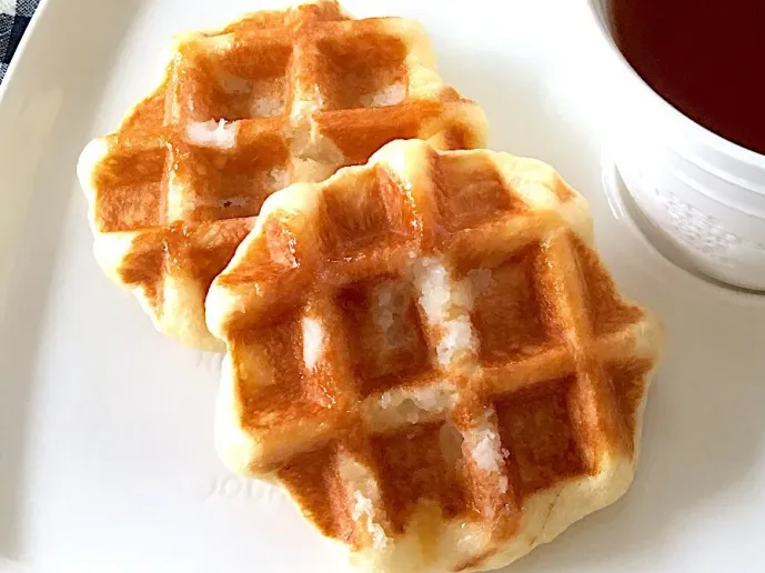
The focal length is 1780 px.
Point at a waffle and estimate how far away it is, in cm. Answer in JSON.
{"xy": [430, 358], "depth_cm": 32.9}
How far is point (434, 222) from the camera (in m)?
0.33
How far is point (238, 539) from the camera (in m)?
0.33
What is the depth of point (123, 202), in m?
0.35
